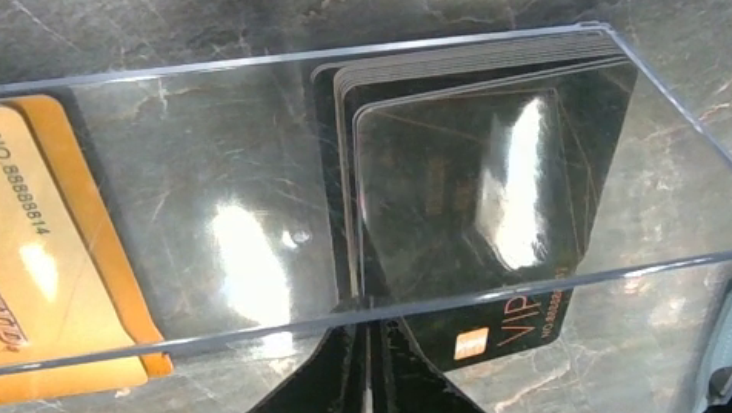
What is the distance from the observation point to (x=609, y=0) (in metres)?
0.127

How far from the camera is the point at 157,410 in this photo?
0.641 feet

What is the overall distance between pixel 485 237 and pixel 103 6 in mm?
84

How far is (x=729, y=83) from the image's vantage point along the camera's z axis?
14.5 centimetres

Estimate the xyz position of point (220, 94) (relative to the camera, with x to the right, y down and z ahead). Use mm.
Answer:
(-27, -21, 126)

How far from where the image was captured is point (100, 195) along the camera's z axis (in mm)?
135

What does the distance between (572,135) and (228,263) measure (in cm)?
8.0

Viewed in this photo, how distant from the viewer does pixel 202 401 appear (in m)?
0.196

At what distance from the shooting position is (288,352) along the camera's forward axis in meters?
0.185

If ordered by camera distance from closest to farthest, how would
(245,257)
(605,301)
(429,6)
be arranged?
(429,6)
(245,257)
(605,301)

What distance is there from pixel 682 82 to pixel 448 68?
5.6cm

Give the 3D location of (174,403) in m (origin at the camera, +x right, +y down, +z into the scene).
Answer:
(-0.056, 0.058, 0.195)

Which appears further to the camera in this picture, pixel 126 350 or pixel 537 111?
pixel 126 350

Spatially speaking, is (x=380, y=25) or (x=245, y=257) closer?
(x=380, y=25)

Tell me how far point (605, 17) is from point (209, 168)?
0.083m

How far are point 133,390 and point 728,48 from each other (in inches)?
6.77

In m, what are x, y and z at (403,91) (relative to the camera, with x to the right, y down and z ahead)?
(0.007, -0.022, 0.127)

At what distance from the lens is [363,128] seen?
5.13 inches

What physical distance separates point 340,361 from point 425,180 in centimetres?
4.6

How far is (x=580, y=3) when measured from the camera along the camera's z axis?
12.7 centimetres

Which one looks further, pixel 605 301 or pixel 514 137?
pixel 605 301

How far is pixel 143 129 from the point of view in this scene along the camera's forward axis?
0.422 ft

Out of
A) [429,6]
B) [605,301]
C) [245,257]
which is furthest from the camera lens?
[605,301]
